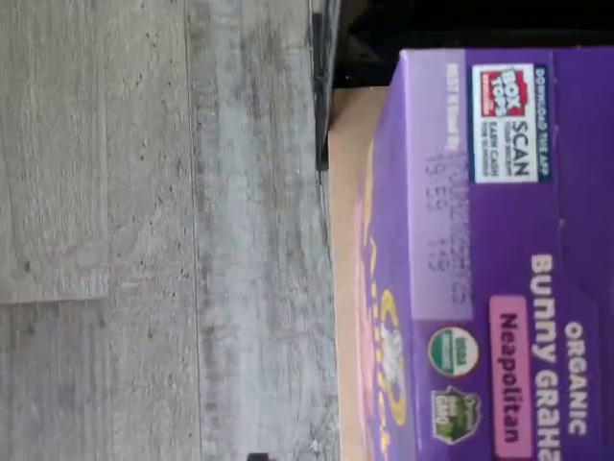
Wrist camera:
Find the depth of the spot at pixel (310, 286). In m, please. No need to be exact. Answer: 0.39 m
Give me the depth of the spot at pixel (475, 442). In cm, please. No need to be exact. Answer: 11 cm
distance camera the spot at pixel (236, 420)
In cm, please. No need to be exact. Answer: 38 cm
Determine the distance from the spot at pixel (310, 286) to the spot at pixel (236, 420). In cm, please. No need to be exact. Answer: 10 cm
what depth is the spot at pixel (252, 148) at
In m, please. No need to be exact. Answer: 0.40 m
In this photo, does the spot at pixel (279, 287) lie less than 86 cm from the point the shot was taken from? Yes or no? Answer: Yes
